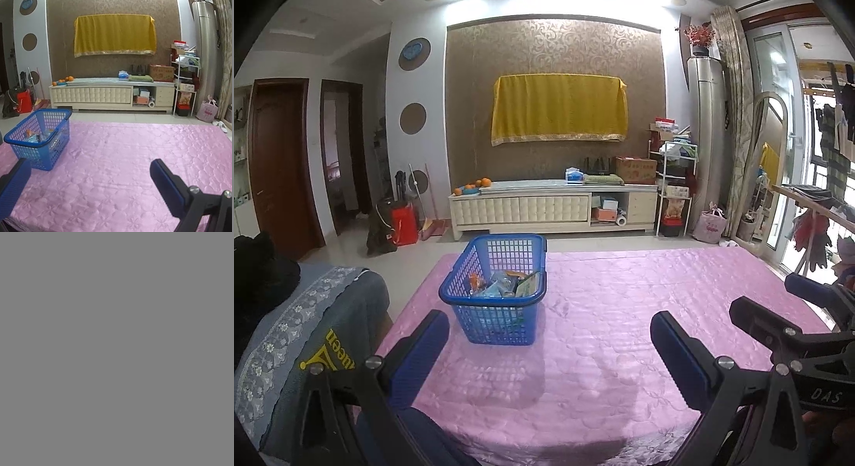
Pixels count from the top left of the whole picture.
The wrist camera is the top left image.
<question>Can you tell how far the spot at pixel x=61, y=101 is from the camera?
(1) 6.1 ft
(2) 10.8 ft</question>
<answer>1</answer>
<question>Nearer to camera: the spot at pixel x=204, y=59, or the pink cloth near x=124, y=169?
(1) the pink cloth near x=124, y=169
(2) the spot at pixel x=204, y=59</question>
<answer>1</answer>
<question>Camera distance of the spot at pixel x=59, y=149?
(1) 1.5 ft
(2) 2.9 ft</question>
<answer>1</answer>
<question>Distance of the spot at pixel x=116, y=113 from the lens?
(1) 56.1 ft
(2) 6.2 ft
(3) 12.9 ft
(4) 26.9 ft</question>
<answer>2</answer>
<question>What depth would a depth sensor at the camera report for the spot at pixel x=168, y=100?
(1) 6.0 ft
(2) 10.3 ft</question>
<answer>1</answer>
<question>Quick sanity check: the spot at pixel x=24, y=31 more than 2.5 ft out from the camera?
(1) No
(2) Yes</question>
<answer>2</answer>
<question>How far back from the lens is the spot at pixel x=185, y=69?
(1) 2.9 ft
(2) 5.3 ft
(3) 9.9 ft</question>
<answer>2</answer>
